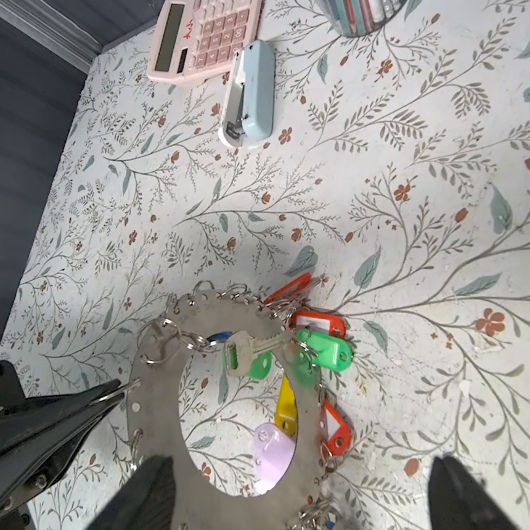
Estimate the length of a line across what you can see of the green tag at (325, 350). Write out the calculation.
Physical span ≈ 3.4 cm
Edges: (306, 344), (352, 360)
Span in pixels = sqrt((352 - 306)^2 + (360 - 344)^2) = 49 px
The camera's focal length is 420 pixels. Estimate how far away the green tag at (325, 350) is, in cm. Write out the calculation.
Distance = focal length * physical span / span in pixels = 420 * 3.4 / 49 = 29.1 cm
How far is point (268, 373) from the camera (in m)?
0.327
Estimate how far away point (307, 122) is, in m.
0.387
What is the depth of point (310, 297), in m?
0.329
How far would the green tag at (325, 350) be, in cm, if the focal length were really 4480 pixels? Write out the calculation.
Distance = focal length * physical span / span in pixels = 4480 * 3.4 / 49 = 310.9 cm
